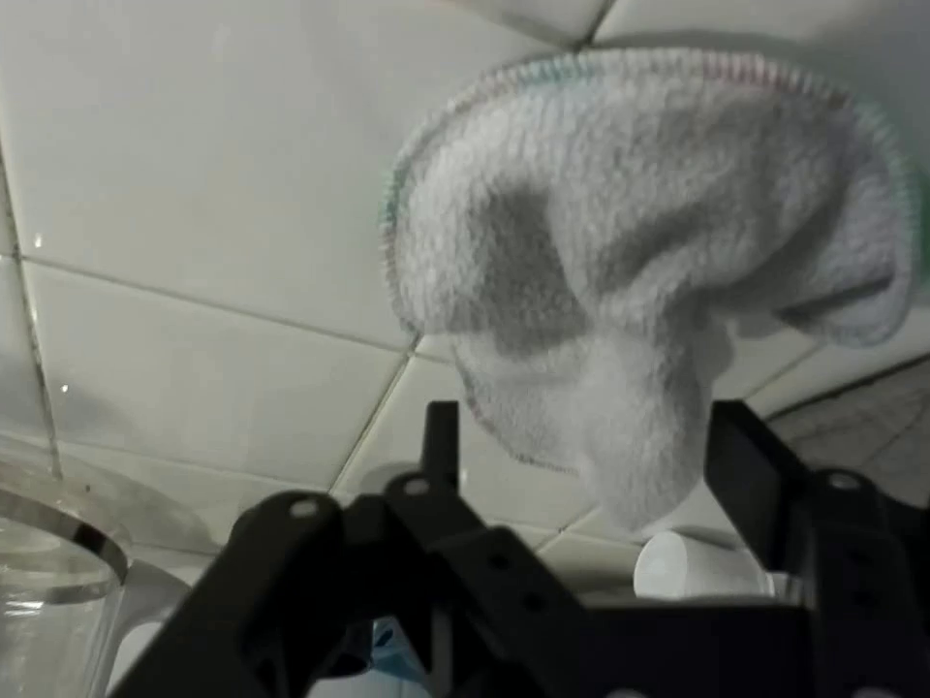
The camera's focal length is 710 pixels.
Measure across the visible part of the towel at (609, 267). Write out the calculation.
Actual size ≈ 10.8 cm
Opposite edges: (463, 384), (839, 84)
Size in the image = √((839 - 463)² + (384 - 84)²) = 481 px
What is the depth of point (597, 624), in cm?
8.2
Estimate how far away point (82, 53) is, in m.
0.142
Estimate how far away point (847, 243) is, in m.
0.150
